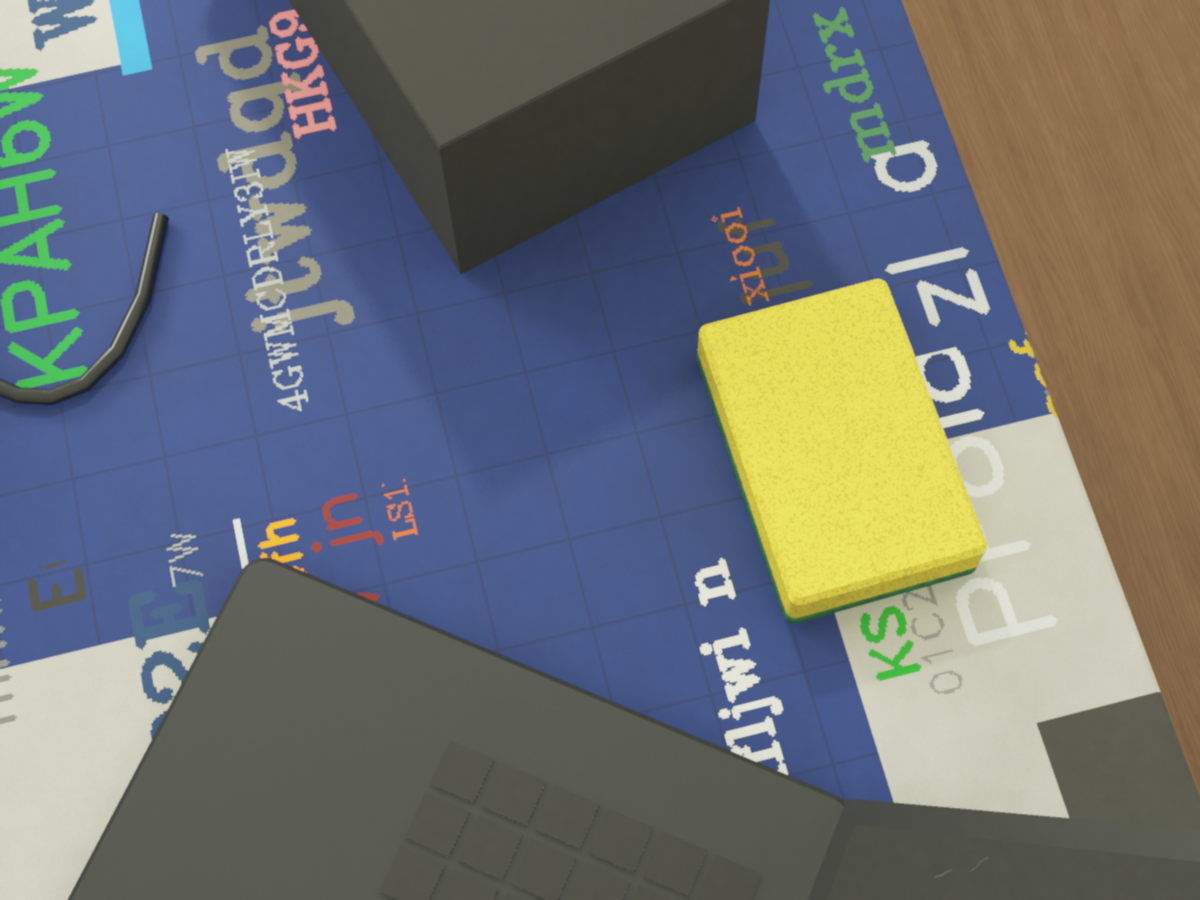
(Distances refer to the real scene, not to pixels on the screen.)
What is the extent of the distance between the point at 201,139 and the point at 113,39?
0.196 feet

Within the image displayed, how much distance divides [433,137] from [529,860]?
0.238 m

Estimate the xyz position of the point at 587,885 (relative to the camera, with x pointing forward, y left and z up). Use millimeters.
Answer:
(613, 4, -140)

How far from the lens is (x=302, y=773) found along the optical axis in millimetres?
628

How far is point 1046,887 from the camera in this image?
529 mm

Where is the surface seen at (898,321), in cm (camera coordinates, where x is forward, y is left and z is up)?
(67.4, -10.6, 4.5)

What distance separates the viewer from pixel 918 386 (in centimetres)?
66.4

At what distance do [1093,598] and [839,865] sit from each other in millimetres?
135

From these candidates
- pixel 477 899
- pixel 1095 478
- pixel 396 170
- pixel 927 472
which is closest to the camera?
pixel 477 899

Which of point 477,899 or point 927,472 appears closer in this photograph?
point 477,899

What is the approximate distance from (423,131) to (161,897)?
26.5 cm

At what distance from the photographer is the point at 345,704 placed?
2.089 ft

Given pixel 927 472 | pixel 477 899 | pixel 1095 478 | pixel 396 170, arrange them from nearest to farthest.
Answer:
pixel 477 899, pixel 927 472, pixel 396 170, pixel 1095 478

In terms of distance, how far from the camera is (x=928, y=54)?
5.335 feet

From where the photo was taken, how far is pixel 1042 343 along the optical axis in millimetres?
1523

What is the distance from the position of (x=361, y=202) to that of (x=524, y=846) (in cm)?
25.4

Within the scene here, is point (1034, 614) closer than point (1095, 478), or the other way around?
point (1034, 614)

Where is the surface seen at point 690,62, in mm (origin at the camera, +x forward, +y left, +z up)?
(667, -32, 136)

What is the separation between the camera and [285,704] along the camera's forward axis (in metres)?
0.637

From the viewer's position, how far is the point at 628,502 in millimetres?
675

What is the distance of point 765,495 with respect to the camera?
0.649 m

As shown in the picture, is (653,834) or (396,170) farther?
(396,170)

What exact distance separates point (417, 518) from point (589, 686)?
0.086 metres
